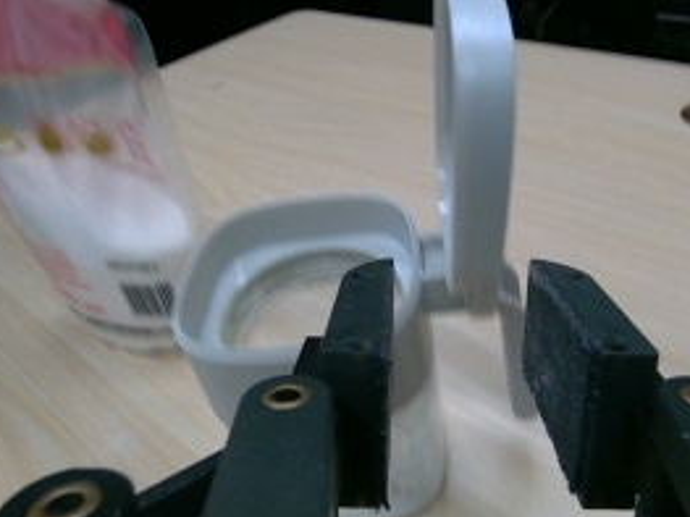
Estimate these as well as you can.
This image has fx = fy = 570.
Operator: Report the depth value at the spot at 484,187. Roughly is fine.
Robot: Around 12cm
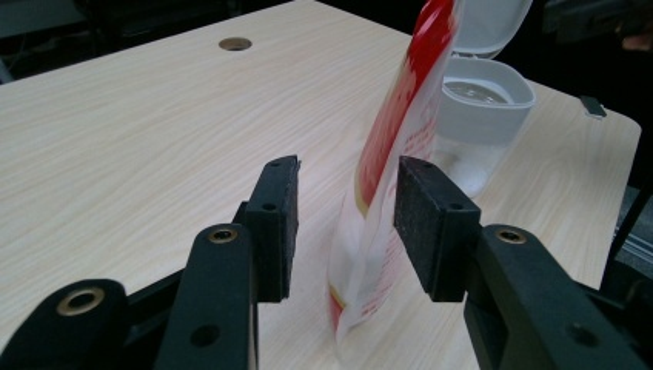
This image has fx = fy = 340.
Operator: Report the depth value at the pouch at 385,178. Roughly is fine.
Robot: Around 12cm
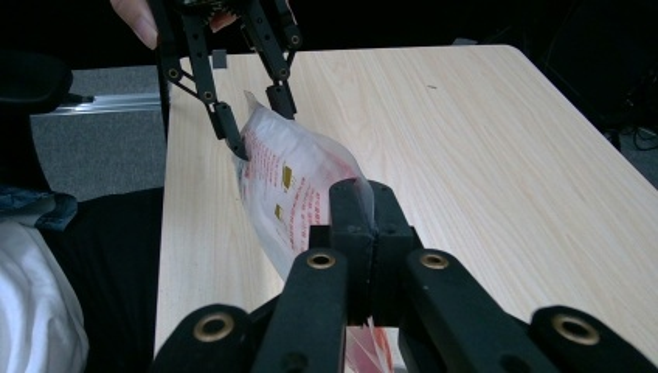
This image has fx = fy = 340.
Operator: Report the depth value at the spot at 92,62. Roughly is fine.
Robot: Around 130cm
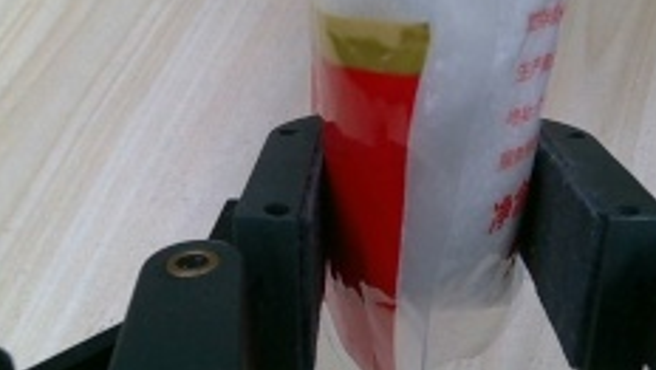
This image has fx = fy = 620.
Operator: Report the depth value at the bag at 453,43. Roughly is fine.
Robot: Around 7cm
